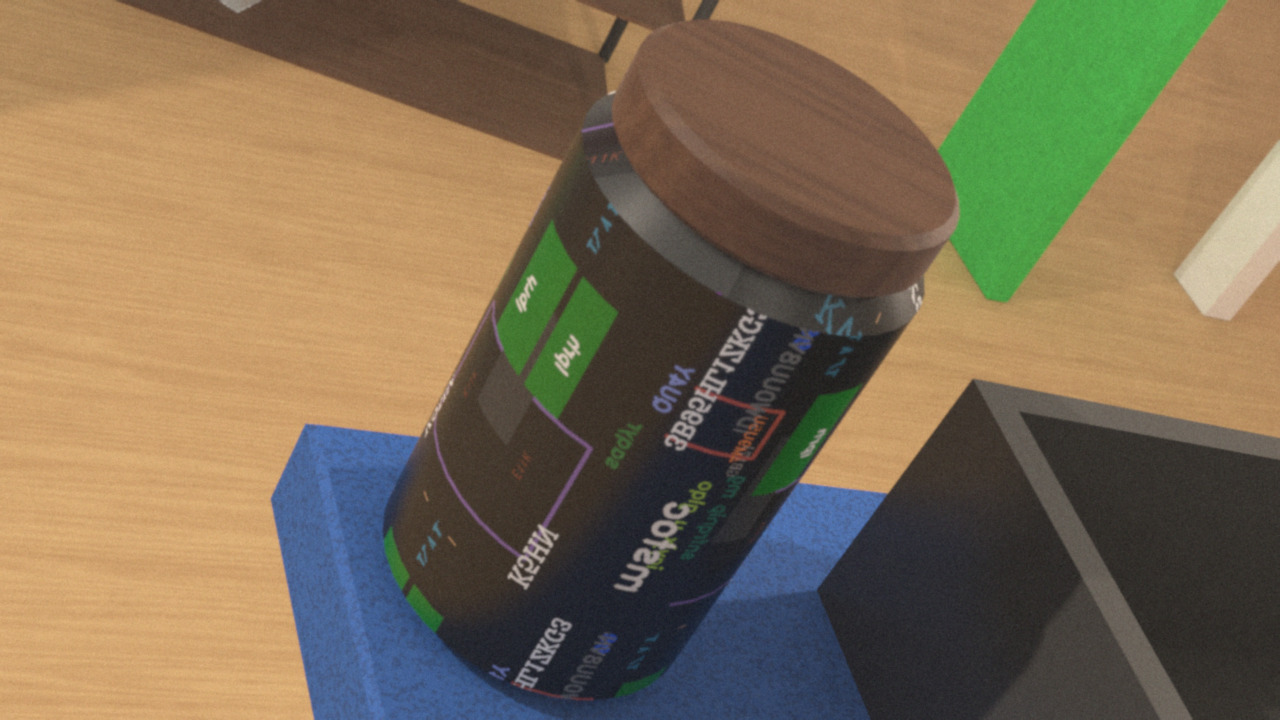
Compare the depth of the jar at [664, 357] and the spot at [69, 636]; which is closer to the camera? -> jar at [664, 357]
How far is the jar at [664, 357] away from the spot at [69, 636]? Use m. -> 1.24
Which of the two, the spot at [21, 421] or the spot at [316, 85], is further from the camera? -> spot at [316, 85]
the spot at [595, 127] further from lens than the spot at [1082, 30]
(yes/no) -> no
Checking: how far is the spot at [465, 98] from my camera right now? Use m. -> 2.37
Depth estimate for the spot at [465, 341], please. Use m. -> 1.99
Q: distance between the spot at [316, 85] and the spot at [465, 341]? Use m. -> 0.46
